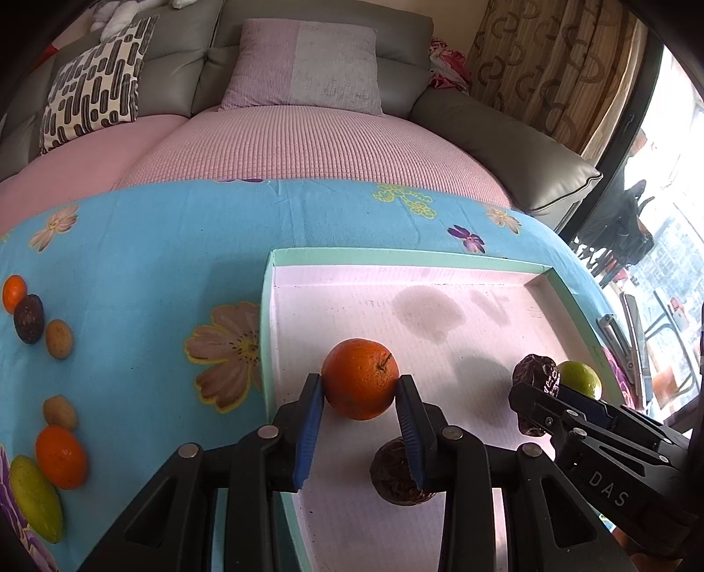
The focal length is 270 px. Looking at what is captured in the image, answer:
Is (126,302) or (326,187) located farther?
(326,187)

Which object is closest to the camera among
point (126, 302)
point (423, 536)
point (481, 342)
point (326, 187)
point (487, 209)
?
point (423, 536)

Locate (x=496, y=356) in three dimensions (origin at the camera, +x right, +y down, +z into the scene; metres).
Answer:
(0.105, 0.035, 0.181)

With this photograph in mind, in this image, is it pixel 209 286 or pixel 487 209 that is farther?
pixel 487 209

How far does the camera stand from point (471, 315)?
0.659ft

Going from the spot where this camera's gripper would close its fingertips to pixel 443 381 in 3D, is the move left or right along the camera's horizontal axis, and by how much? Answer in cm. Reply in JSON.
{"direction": "right", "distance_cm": 5.4}

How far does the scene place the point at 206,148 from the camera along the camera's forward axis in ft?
0.96

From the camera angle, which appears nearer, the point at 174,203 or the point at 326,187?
the point at 174,203

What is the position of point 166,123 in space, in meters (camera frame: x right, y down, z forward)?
(-0.499, -0.492, 0.447)

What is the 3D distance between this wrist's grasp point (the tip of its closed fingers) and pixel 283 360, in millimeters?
43

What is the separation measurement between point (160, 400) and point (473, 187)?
0.52m

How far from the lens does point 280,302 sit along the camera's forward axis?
16.5cm

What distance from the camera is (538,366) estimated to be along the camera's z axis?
14.2cm

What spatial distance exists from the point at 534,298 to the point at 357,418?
0.23 meters

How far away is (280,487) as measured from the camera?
0.06 metres

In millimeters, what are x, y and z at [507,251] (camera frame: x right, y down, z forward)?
(185, -73, 289)

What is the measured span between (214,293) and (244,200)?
11.3cm

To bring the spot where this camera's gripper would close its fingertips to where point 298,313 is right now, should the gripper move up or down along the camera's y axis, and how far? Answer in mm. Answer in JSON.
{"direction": "up", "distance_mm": 33}

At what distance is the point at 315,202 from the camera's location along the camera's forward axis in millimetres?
245

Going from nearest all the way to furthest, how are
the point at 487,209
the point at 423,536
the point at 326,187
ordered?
the point at 423,536
the point at 326,187
the point at 487,209

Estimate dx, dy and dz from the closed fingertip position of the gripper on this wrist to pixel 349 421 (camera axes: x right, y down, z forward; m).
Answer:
(-0.003, 0.022, 0.000)

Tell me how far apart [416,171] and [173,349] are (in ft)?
1.30

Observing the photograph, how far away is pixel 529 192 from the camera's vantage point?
43.9 centimetres

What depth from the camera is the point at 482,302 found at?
0.704 feet

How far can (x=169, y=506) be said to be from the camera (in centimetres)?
4.3

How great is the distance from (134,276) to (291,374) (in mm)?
142

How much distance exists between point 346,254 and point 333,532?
0.517ft
